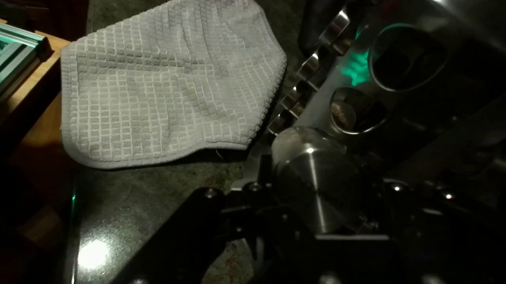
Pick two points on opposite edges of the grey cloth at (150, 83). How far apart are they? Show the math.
Real size ~ 38.1 cm
Edges: (62, 98), (285, 62)
Size in pixels = sqrt((285 - 62)**2 + (98 - 62)**2) = 226 px
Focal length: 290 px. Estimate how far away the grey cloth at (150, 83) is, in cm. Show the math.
Distance from the camera = focal length * real size / size in pixels = 290 * 38.1 / 226 = 48.9 cm
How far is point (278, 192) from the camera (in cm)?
13.9
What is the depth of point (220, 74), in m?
0.533
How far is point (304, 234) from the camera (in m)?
0.090
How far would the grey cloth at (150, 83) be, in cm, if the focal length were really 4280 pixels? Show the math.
Distance from the camera = focal length * real size / size in pixels = 4280 * 38.1 / 226 = 721.5 cm
